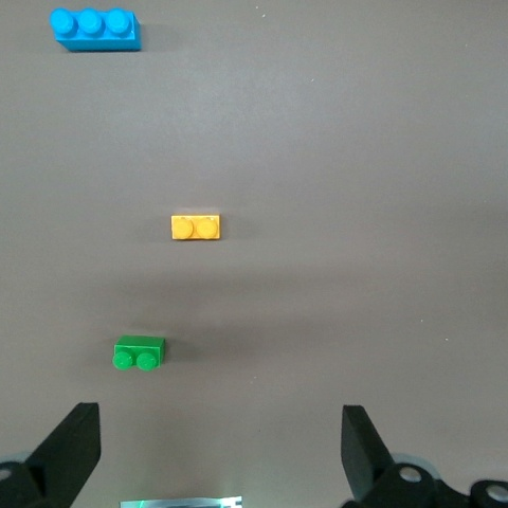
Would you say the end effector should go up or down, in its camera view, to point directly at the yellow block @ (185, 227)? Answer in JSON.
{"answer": "up"}
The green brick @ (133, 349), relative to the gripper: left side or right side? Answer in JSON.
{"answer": "left"}
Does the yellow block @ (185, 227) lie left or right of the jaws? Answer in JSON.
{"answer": "left"}
